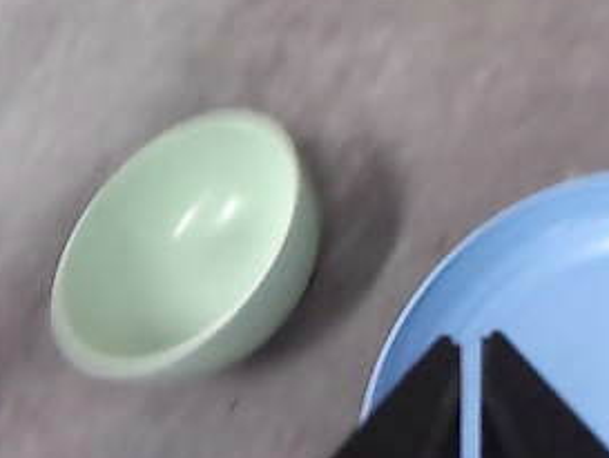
Say whether the bowl at 186,242 is located less than 0.3 m from the camera that shot this. Answer yes or no.
No.
Is the camera closer to the spot at 424,251 than to the spot at 76,427? Answer yes or no.
Yes.
Camera distance of the spot at 373,340?
0.454 m.
Does the spot at 150,7 fall at a range of less than 0.4 m from the camera? Answer yes or no.
No.
Report the depth value at the spot at 275,416.
0.464 m.
Give me the range from the camera to the spot at 335,195.
0.514 m.
Roughly how far is the bowl at 186,242 from the spot at 76,427 in the actual scene?
0.103 m.
What is the distance between the spot at 358,12 and the spot at 373,340, measured point to point?
0.215 m.
